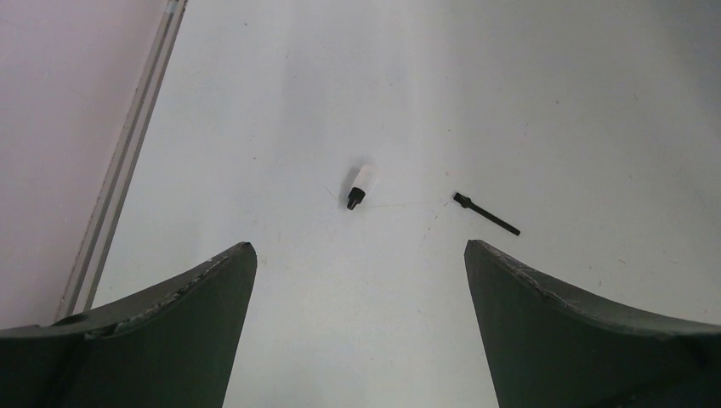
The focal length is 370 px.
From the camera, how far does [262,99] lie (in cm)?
47.3

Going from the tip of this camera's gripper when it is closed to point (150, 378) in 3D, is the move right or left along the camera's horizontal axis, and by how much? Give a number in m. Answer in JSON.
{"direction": "left", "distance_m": 0.043}

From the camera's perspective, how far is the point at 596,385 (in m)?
0.07

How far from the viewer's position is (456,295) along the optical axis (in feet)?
1.22

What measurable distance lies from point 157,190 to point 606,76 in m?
0.59

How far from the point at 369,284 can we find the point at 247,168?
7.75 inches

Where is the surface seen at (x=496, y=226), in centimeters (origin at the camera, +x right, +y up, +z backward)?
(14.6, -2.4, -40.0)

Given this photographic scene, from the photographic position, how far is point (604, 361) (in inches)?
2.52

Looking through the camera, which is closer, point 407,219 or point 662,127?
point 407,219

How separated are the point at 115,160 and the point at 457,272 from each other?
1.514ft

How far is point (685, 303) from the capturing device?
36.5 cm

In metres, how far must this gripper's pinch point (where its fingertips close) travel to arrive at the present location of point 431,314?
0.24

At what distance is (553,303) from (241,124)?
44.0 cm

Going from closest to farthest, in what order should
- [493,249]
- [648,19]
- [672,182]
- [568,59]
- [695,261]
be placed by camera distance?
[493,249] → [695,261] → [672,182] → [568,59] → [648,19]

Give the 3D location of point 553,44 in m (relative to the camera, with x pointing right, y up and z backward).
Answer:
(0.267, 0.225, -0.511)

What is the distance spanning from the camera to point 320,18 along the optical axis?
21.06 inches

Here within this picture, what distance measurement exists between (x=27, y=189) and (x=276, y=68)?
30.9 cm

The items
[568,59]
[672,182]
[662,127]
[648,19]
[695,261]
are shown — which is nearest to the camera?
[695,261]

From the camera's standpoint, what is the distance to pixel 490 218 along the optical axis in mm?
401

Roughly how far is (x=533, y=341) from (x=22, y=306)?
1.588 feet

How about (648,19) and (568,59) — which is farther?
(648,19)

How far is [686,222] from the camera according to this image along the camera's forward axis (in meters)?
0.40

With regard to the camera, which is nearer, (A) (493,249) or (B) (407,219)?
(A) (493,249)

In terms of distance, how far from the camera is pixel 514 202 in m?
0.41

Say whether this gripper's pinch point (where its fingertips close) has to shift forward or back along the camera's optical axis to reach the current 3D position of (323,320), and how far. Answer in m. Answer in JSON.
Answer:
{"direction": "forward", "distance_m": 0.212}

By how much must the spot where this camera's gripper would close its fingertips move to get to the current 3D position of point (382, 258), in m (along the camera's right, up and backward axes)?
(0.022, -0.038, -0.237)

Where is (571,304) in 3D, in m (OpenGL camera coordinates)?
(0.046, -0.022, -0.081)
